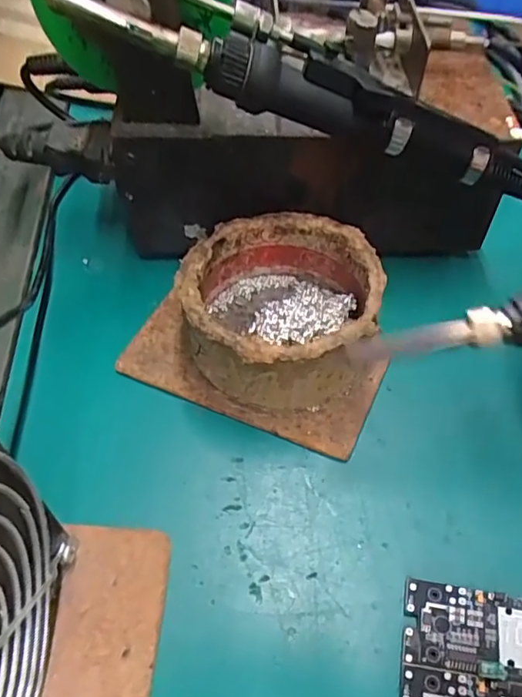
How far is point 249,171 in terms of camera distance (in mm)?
256

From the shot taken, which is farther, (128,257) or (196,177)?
(128,257)

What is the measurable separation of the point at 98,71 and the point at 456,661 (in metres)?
0.258

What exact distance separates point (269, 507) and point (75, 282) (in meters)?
0.152

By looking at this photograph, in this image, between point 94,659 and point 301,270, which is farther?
point 301,270

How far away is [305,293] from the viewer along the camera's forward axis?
0.910 feet

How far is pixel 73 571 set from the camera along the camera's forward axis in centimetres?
19.6

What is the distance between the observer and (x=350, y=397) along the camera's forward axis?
9.47 inches

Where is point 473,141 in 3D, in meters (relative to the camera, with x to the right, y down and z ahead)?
(0.090, -0.086, 0.236)

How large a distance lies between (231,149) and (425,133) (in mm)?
81

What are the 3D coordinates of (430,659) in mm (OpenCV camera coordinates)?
(58, 106, 176)

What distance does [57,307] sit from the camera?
0.274 metres

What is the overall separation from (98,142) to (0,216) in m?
0.085

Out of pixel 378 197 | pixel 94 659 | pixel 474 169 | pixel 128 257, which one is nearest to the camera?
pixel 94 659

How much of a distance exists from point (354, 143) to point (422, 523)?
0.157 meters

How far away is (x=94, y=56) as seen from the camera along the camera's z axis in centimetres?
23.3

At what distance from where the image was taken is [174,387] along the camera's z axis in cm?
24.6

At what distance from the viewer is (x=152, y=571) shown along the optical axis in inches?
7.76

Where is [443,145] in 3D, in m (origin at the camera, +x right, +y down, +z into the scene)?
(0.076, -0.083, 0.234)

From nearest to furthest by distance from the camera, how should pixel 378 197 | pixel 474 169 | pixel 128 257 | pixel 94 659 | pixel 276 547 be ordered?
pixel 94 659, pixel 276 547, pixel 474 169, pixel 378 197, pixel 128 257

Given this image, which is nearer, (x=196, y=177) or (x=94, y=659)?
(x=94, y=659)

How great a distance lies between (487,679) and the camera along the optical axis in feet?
0.562

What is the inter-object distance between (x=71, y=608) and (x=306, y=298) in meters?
0.166
